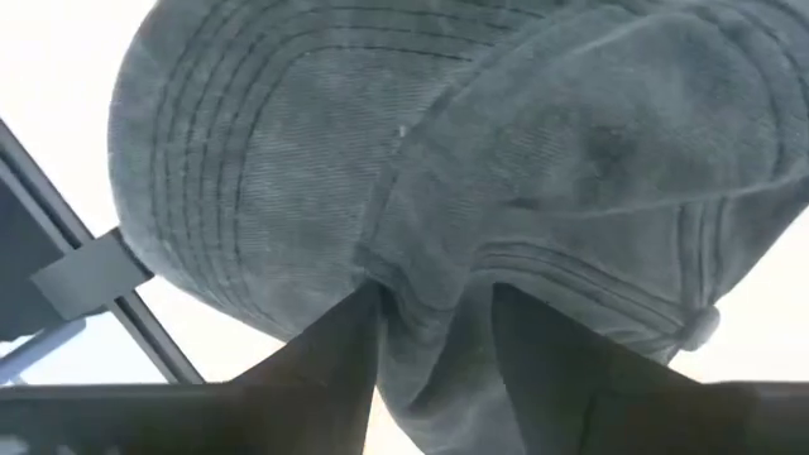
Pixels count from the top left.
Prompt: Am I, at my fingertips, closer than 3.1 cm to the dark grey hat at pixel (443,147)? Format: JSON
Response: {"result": false}

